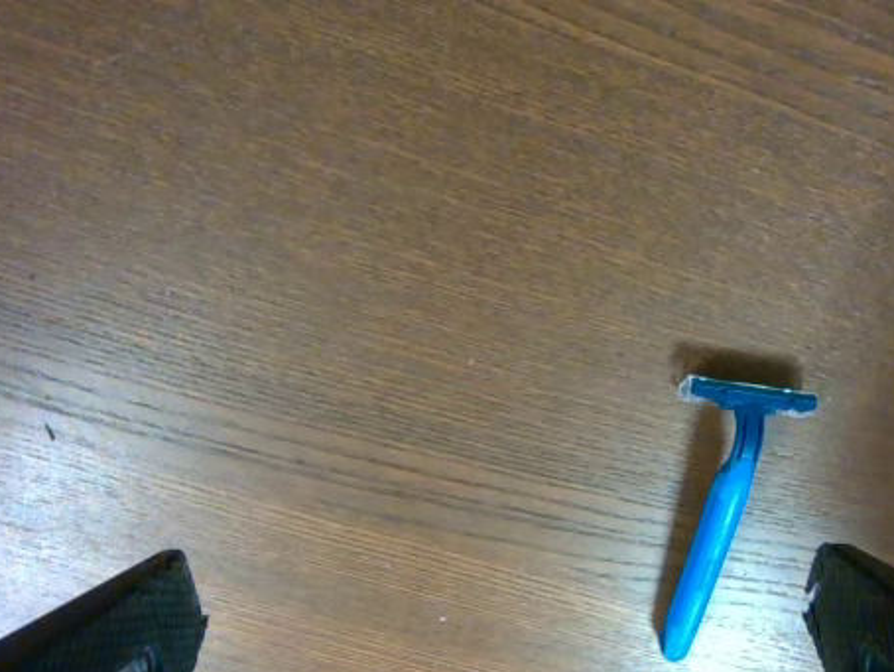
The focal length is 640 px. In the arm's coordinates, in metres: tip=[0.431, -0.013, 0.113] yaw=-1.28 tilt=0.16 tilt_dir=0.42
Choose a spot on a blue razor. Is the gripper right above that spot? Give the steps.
Blue razor: pixel (753, 401)
Where the gripper would land: (517, 349)
Offset right in the picture ≈ 0.075 m
Offset up in the picture ≈ -0.013 m
Picture right, in the arm's axes = (cos(yaw), sin(yaw)) = (cos(-1.28), sin(-1.28)) = (0.287, -0.958)
Picture up, in the arm's axes = (-sin(yaw), cos(yaw)) = (0.958, 0.287)
Move = offset right * picture right + offset up * picture up = 0.075 * (0.287, -0.958) + (-0.013) * (0.958, 0.287) = (0.009, -0.076) m
Goal = tip + move = (0.431, -0.013) + (0.009, -0.076) = (0.440, -0.089) m
Distance to move = sqrt(0.009^2 + (-0.076)^2) = 0.077 m
Lined up (within 0.02 m)? 0.077 >= 0.02, so no
